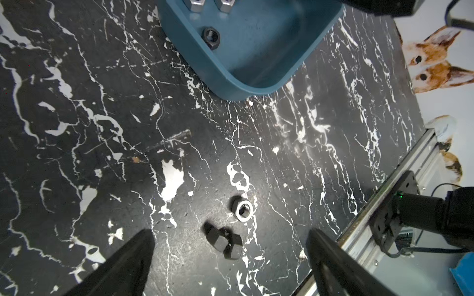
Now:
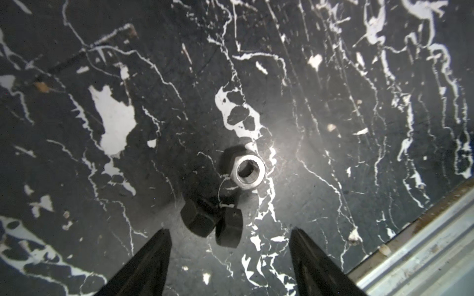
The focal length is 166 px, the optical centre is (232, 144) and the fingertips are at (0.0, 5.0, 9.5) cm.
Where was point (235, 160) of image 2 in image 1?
[237, 204]
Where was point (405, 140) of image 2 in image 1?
[322, 192]
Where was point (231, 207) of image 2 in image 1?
[234, 233]
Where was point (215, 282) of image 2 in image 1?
[218, 294]
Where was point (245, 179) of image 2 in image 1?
[242, 216]
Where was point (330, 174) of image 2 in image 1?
[286, 212]
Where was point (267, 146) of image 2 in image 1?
[252, 195]
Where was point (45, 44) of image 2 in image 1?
[143, 137]
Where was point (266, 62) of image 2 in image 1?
[252, 150]
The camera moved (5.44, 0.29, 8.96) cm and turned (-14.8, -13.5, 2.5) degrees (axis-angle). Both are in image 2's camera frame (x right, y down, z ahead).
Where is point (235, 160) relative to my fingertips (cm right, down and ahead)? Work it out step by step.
Same point in image 1: (237, 204)
Lens distortion: small
Without the rotation = (237, 204) rotated by (14.8, 13.5, -2.5) degrees = (278, 159)
Parallax in x = 278 - 235 = 43 px
Pixels from centre = 278 - 232 = 46 px
Depth = (focal length * move right - pixels from centre * move ahead) / parallax = (166 * 5.44 - 46 * 8.96) / 43 = (903.04 - 412.16) / 43 = 490.88 / 43 = 11.4 cm
Right of the camera = (x - centre x) * depth / focal length = (235 - 232) * 11.4 / 166 = 0.2 cm
Down from the camera = (y - centre y) * depth / focal length = (160 - 144) * 11.4 / 166 = 1.1 cm
From the fingertips = (right, down, depth) - fingertips = (0.2, 1.1, 11.4) - (0.0, 5.0, 9.5) = (0.2, -3.9, 1.9) cm
Would closing now pinch that exact spot? no
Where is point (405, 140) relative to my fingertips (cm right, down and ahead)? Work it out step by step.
Same point in image 1: (322, 192)
Lens distortion: small
Without the rotation = (322, 192) rotated by (14.8, 13.5, -2.5) degrees = (377, 147)
Parallax in x = 377 - 405 = -28 px
Pixels from centre = 377 - 232 = 145 px
Depth = (focal length * move right - pixels from centre * move ahead) / parallax = (166 * 5.44 - 145 * 8.96) / (-28) = (903.04 - 1299.2) / (-28) = -396.16 / (-28) = 14.1 cm
Right of the camera = (x - centre x) * depth / focal length = (405 - 232) * 14.1 / 166 = 14.7 cm
Down from the camera = (y - centre y) * depth / focal length = (140 - 144) * 14.1 / 166 = -0.3 cm
From the fingertips = (right, down, depth) - fingertips = (14.7, -0.3, 14.1) - (0.0, 5.0, 9.5) = (14.7, -5.3, 4.6) cm
Would closing now pinch that exact spot? no
